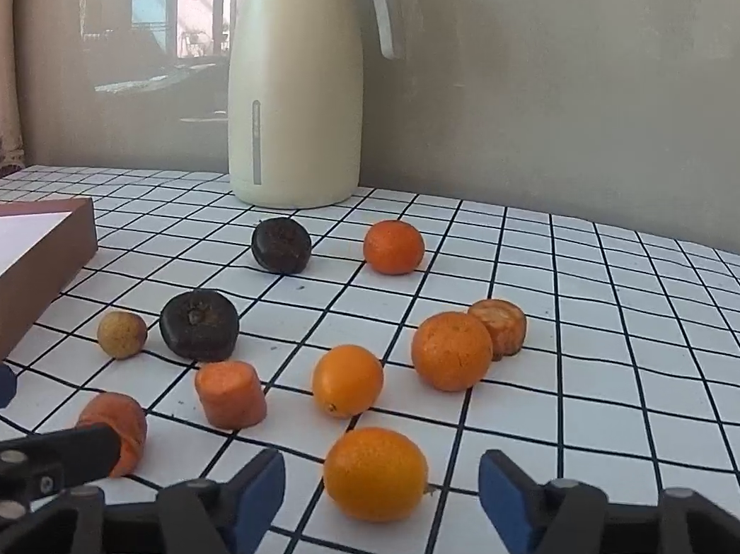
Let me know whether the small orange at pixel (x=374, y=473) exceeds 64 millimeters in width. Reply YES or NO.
NO

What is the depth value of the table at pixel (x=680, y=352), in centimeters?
30.4 centimeters

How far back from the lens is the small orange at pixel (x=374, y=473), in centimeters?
17.6 centimeters

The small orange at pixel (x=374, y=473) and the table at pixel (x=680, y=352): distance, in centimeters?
23.6 centimeters

